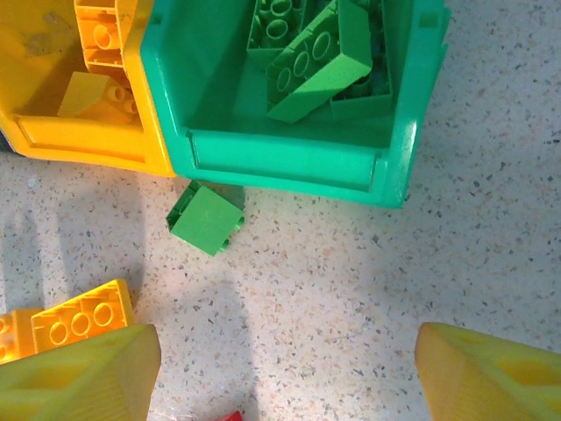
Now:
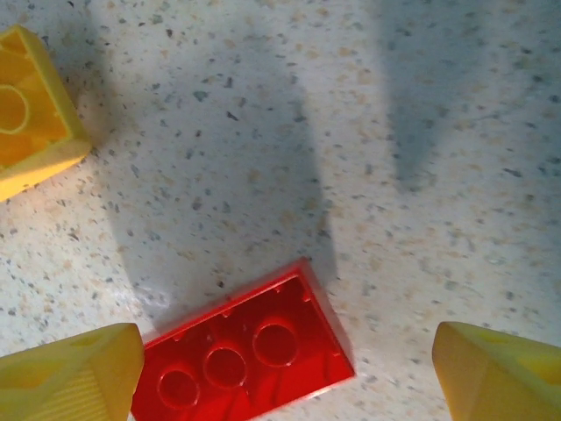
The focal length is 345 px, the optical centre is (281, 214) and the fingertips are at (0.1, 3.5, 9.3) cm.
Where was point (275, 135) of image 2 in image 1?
[231, 334]
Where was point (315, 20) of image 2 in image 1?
[255, 276]
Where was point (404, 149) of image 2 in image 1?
[298, 350]
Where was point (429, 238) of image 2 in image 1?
[311, 407]
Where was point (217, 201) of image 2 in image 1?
[197, 368]
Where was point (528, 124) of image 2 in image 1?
[365, 344]
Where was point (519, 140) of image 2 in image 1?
[361, 353]
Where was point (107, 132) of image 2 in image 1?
[147, 321]
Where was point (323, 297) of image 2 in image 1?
out of view
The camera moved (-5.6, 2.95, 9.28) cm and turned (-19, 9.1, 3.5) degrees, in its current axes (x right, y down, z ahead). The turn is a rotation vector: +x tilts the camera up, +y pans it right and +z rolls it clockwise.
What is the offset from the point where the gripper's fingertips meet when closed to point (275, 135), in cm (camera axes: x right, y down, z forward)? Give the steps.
In image 1: (231, 334)
Lens distortion: small
Without the rotation = (231, 334) rotated by (19, -9.1, -3.5) degrees = (181, 221)
Shift in x = 181 - 275 = -94 px
Pixels from centre = 181 - 281 = -100 px
Depth = (focal length * move right - pixels from centre * move ahead) / shift = (345 * (-5.6) - (-100) * 9.28) / (-94) = (-1932 - (-928)) / (-94) = -1004 / (-94) = 10.7 cm
Right of the camera = (x - centre x) * depth / focal length = (275 - 281) * 10.7 / 345 = -0.2 cm
Down from the camera = (y - centre y) * depth / focal length = (135 - 214) * 10.7 / 345 = -2.5 cm
From the fingertips = (right, down, depth) - fingertips = (-0.2, -2.5, 10.7) - (0.1, 3.5, 9.3) = (-0.3, -6.0, 1.4) cm
Would closing now pinch that exact spot? no
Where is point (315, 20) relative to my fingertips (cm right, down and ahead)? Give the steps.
In image 1: (255, 276)
Lens distortion: small
Without the rotation = (255, 276) rotated by (19, -9.1, -3.5) degrees = (199, 164)
Shift in y = 164 - 20 = 144 px
Pixels from centre = 164 - 214 = -50 px
Depth = (focal length * move down - pixels from centre * move ahead) / shift = (345 * 2.95 - (-50) * 9.28) / 144 = (1017.75 - (-464)) / 144 = 1481.75 / 144 = 10.3 cm
Right of the camera = (x - centre x) * depth / focal length = (315 - 281) * 10.3 / 345 = 1.0 cm
Down from the camera = (y - centre y) * depth / focal length = (20 - 214) * 10.3 / 345 = -5.8 cm
From the fingertips = (right, down, depth) - fingertips = (1.0, -5.8, 10.3) - (0.1, 3.5, 9.3) = (0.9, -9.3, 1.0) cm
Would closing now pinch that exact spot? no
